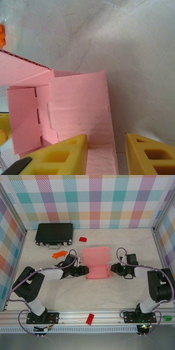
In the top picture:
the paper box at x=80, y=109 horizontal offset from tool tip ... Left: 1.6 centimetres
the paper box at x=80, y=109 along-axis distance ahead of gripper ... 0.8 centimetres
